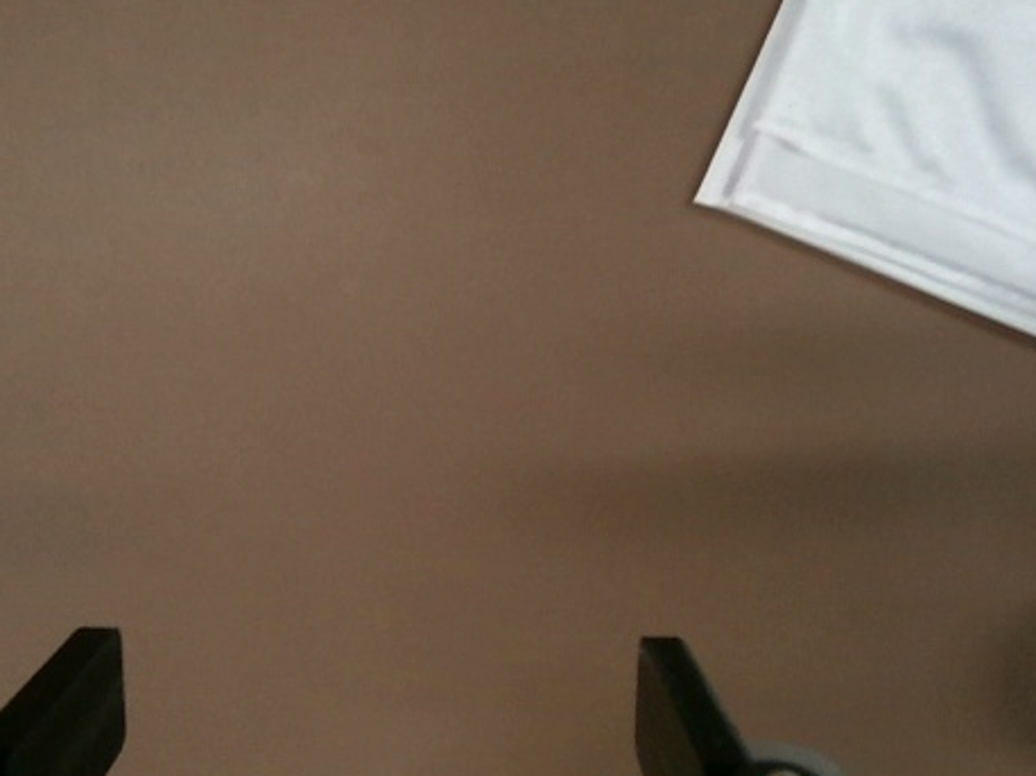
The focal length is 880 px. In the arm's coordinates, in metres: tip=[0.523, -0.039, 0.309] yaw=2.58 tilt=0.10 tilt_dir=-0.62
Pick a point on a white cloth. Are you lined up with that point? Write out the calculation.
White cloth: pixel (944, 116)
Where the gripper would land: (474, 413)
Offset right in the image: about 0.237 m
Offset up in the image: about 0.149 m
Image right, in the arm's axes = (cos(yaw), sin(yaw)) = (cos(2.58), sin(2.58)) = (-0.846, 0.533)
Image up, in the arm's axes = (-sin(yaw), cos(yaw)) = (-0.533, -0.846)
Move = offset right * image right + offset up * image up = 0.237 * (-0.846, 0.533) + 0.149 * (-0.533, -0.846) = (-0.280, 0.000) m
Goal = tip + move = (0.523, -0.039) + (-0.280, 0.000) = (0.243, -0.039) m
Length of the move = sqrt((-0.280)^2 + 0.000^2) = 0.280 m
Lined up (within 0.02 m)? 0.280 >= 0.02, so no
